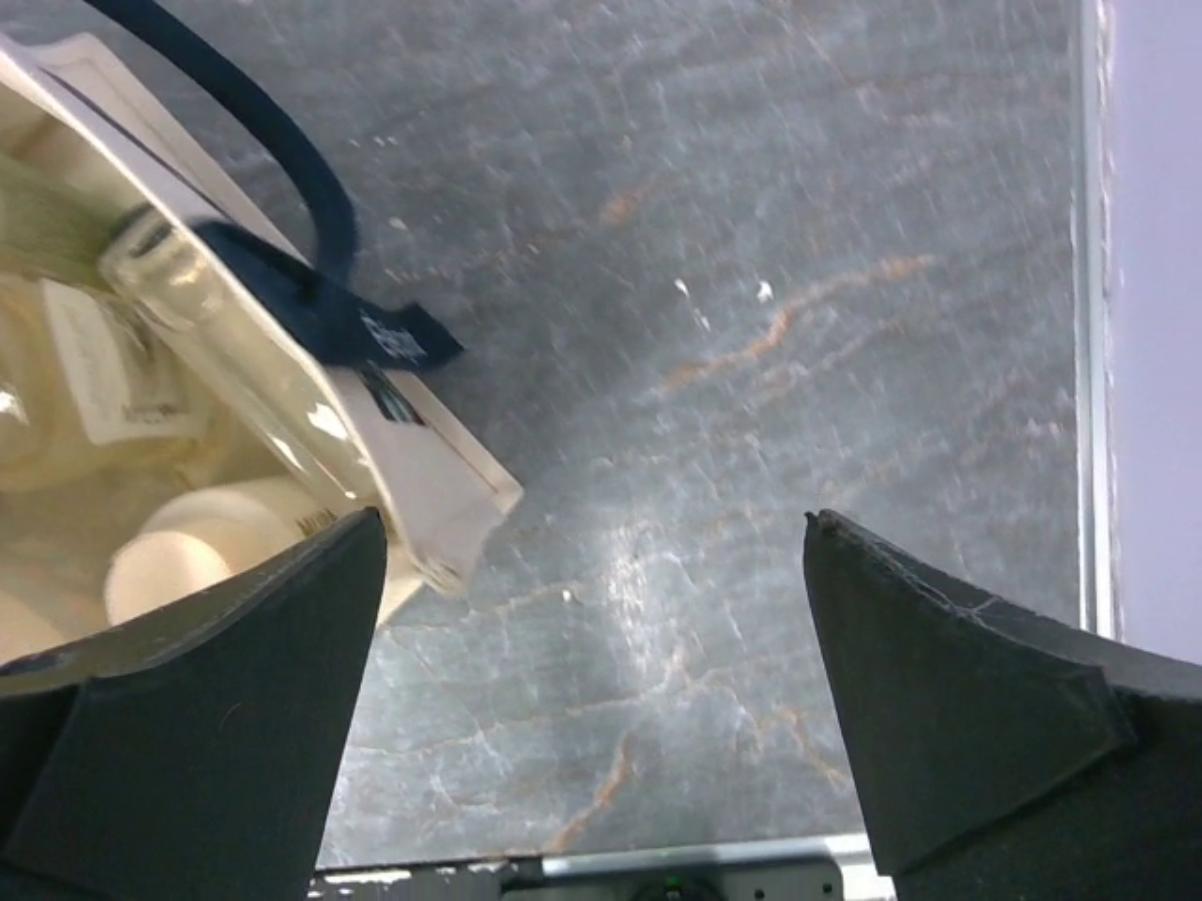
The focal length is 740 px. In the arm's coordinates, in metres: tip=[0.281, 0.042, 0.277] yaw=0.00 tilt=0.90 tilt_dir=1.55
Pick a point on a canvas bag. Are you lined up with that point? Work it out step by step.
Canvas bag: pixel (61, 545)
Where the gripper would land, going straight down: (582, 486)
Offset right in the image ≈ -0.211 m
Offset up in the image ≈ -0.019 m
Image right, in the arm's axes = (cos(yaw), sin(yaw)) = (cos(0.00), sin(0.00)) = (1.000, 0.000)
Image up, in the arm's axes = (-sin(yaw), cos(yaw)) = (0.000, 1.000)
Move = offset right · image right + offset up · image up = -0.211 · (1.000, 0.000) + (-0.019) · (0.000, 1.000) = (-0.211, -0.019) m
Goal = tip + move = (0.281, 0.042) + (-0.211, -0.019) = (0.070, 0.023) m
Distance to move = √((-0.211)² + (-0.019)²) = 0.212 m
Lined up (within 0.02 m)? 0.212 ≥ 0.02, so no
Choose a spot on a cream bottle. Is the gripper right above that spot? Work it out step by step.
Cream bottle: pixel (215, 534)
Where the gripper would land, going straight down: (582, 486)
Offset right in the image ≈ -0.134 m
Offset up in the image ≈ -0.011 m
Image right, in the arm's axes = (cos(yaw), sin(yaw)) = (cos(0.00), sin(0.00)) = (1.000, 0.000)
Image up, in the arm's axes = (-sin(yaw), cos(yaw)) = (0.000, 1.000)
Move = offset right · image right + offset up · image up = -0.134 · (1.000, 0.000) + (-0.011) · (0.000, 1.000) = (-0.134, -0.011) m
Goal = tip + move = (0.281, 0.042) + (-0.134, -0.011) = (0.147, 0.031) m
Distance to move = √((-0.134)² + (-0.011)²) = 0.134 m
Lined up (within 0.02 m)? 0.134 ≥ 0.02, so no
